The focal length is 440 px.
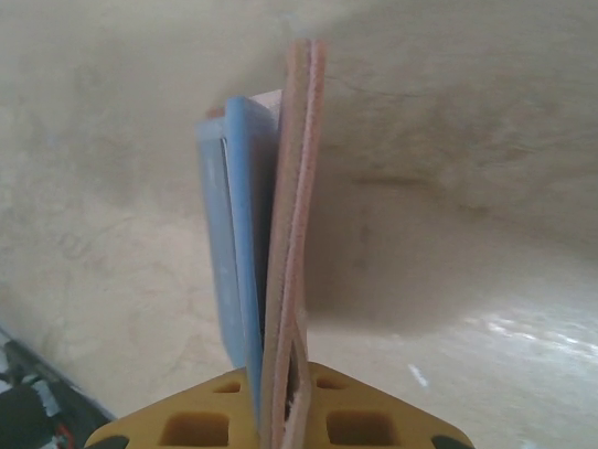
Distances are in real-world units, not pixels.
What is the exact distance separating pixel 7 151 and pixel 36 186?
56mm

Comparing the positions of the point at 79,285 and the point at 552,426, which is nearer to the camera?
the point at 552,426

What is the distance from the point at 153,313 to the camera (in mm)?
261

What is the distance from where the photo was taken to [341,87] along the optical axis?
0.493 ft

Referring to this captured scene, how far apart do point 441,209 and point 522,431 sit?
2.93 inches

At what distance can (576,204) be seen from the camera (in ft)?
0.382

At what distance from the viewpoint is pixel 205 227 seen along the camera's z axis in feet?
0.696

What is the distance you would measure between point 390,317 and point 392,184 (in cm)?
4.8

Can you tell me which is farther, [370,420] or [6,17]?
[6,17]

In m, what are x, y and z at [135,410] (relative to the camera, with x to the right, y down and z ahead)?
(-0.120, 0.137, 0.310)

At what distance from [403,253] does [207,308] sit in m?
0.118

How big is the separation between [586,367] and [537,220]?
0.142 feet

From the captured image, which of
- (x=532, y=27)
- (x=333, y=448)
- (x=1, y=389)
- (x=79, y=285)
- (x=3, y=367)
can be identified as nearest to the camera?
(x=333, y=448)

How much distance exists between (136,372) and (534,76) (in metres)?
0.287

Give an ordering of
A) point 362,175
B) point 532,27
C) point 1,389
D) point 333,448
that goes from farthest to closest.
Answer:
point 1,389, point 362,175, point 532,27, point 333,448

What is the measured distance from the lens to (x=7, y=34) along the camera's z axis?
0.984ft

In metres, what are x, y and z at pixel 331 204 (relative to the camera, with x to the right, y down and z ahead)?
(0.012, -0.007, 0.163)

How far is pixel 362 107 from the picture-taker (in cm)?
14.7

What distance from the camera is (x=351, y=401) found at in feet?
0.244

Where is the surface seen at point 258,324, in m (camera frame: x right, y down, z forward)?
(-0.005, 0.013, 0.057)

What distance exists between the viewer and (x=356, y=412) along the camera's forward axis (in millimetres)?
72

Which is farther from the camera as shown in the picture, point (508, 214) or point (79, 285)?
point (79, 285)

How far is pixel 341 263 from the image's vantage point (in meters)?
0.167
